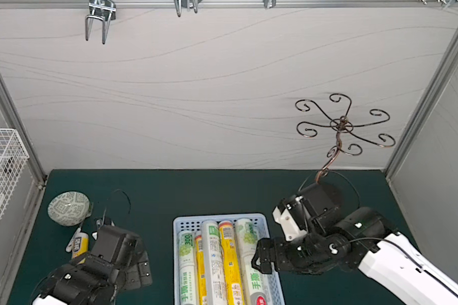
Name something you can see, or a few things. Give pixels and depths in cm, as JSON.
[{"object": "yellow wrap roll long", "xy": [202, 295], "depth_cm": 90.7}, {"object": "bronze jewelry tree stand", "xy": [341, 124], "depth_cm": 90.4}]
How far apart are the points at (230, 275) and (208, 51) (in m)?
0.569
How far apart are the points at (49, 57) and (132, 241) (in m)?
0.622
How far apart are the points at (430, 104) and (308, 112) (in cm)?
39.7
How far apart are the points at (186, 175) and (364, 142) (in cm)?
58.6
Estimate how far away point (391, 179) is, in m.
1.279
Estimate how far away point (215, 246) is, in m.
0.958
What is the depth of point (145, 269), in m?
0.721
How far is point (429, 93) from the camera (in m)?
1.029
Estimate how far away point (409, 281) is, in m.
0.476
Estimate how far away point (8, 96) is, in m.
1.016
